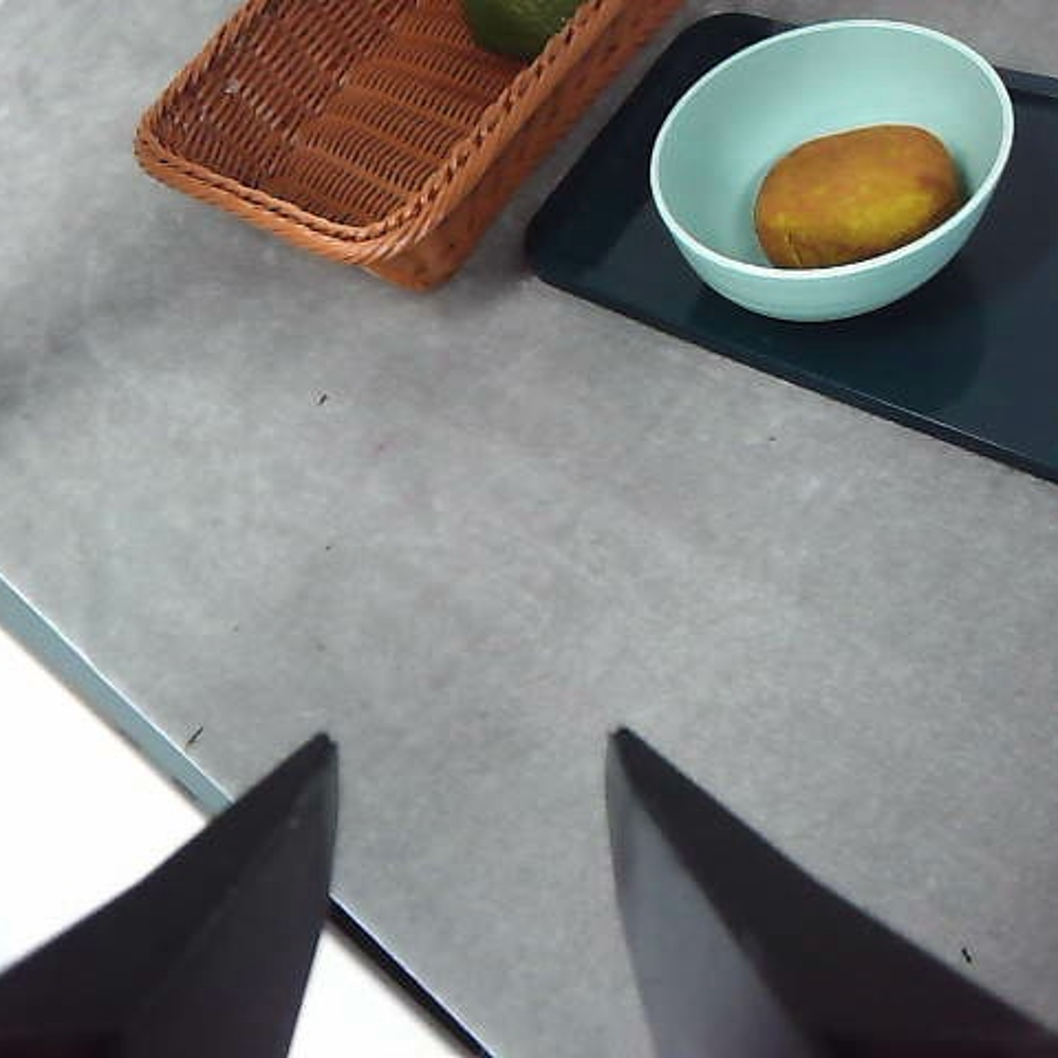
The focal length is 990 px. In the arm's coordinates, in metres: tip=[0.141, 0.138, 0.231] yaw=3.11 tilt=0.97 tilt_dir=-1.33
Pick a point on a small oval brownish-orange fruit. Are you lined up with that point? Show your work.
Small oval brownish-orange fruit: pixel (849, 197)
Spot straight below the gripper: (725, 983)
Gap right in the picture ≈ 0.080 m
Gap up in the picture ≈ 0.245 m
Picture right, in the arm's axes = (cos(yaw), sin(yaw)) = (cos(3.11), sin(3.11)) = (-1.000, 0.032)
Picture up, in the arm's axes = (-sin(yaw), cos(yaw)) = (-0.032, -1.000)
Move = gap right · picture right + gap up · picture up = 0.080 · (-1.000, 0.032) + 0.245 · (-0.032, -1.000) = (-0.088, -0.242) m
Target = tip + move = (0.141, 0.138) + (-0.088, -0.242) = (0.053, -0.104) m
Distance to move = √((-0.088)² + (-0.242)²) = 0.258 m
Lined up (within 0.02 m)? 0.258 ≥ 0.02, so no
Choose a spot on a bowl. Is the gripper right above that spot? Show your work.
Bowl: pixel (818, 78)
Spot straight below the gripper: (725, 983)
Gap right in the picture ≈ 0.081 m
Gap up in the picture ≈ 0.313 m
Picture right, in the arm's axes = (cos(yaw), sin(yaw)) = (cos(3.11), sin(3.11)) = (-1.000, 0.032)
Picture up, in the arm's axes = (-sin(yaw), cos(yaw)) = (-0.032, -1.000)
Move = gap right · picture right + gap up · picture up = 0.081 · (-1.000, 0.032) + 0.313 · (-0.032, -1.000) = (-0.091, -0.310) m
Target = tip + move = (0.141, 0.138) + (-0.091, -0.310) = (0.050, -0.172) m
Distance to move = √((-0.091)² + (-0.310)²) = 0.323 m
Lined up (within 0.02 m)? 0.323 ≥ 0.02, so no
